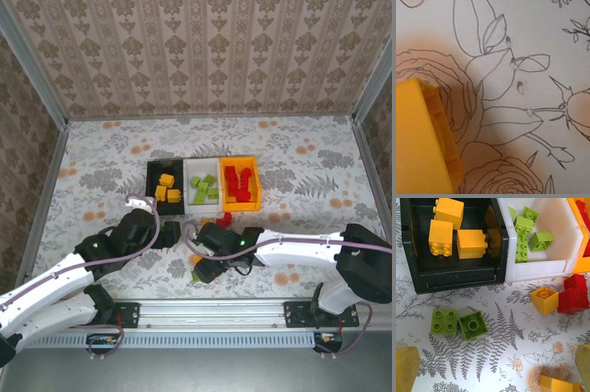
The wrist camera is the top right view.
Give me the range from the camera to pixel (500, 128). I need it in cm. 12.6
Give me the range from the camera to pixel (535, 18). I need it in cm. 12.8
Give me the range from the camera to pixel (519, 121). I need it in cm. 12.6
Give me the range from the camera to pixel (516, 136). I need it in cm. 12.6
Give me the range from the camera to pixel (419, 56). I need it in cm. 12.8
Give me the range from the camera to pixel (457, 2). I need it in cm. 12.9
